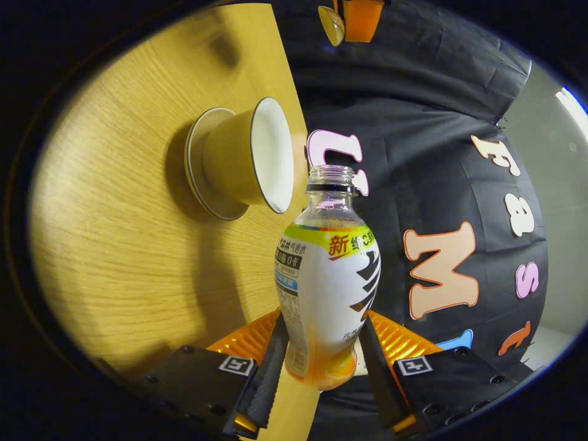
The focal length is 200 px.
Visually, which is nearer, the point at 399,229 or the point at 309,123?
the point at 399,229

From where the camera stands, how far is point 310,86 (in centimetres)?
68.2

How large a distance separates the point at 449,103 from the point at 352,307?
4.110 feet

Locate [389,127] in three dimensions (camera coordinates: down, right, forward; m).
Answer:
(-0.564, 0.475, 0.830)

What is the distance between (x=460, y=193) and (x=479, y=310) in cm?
64.4

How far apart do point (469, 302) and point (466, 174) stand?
2.383 feet

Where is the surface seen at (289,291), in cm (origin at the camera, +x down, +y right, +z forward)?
(4.5, -0.4, 10.3)

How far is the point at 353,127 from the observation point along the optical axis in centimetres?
85.3

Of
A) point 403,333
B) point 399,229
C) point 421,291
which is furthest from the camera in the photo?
point 399,229

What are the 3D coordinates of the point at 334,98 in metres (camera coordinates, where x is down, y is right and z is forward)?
(-0.673, 0.165, 0.757)

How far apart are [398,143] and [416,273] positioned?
0.738 m

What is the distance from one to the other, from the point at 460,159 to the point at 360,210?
2.271 feet

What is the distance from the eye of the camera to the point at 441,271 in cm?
58.1

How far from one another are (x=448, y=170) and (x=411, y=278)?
0.652 metres

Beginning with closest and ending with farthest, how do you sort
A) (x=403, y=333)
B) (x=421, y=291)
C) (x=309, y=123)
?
(x=403, y=333)
(x=421, y=291)
(x=309, y=123)

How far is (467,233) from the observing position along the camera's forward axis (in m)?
0.576

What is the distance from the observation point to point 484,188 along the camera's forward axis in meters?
0.627

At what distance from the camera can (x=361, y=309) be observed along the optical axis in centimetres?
10.0

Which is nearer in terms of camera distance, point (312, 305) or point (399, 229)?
point (312, 305)

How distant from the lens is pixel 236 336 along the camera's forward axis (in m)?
0.100

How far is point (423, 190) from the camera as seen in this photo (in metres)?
0.745

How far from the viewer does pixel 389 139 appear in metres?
0.848

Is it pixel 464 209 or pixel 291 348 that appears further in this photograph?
pixel 464 209
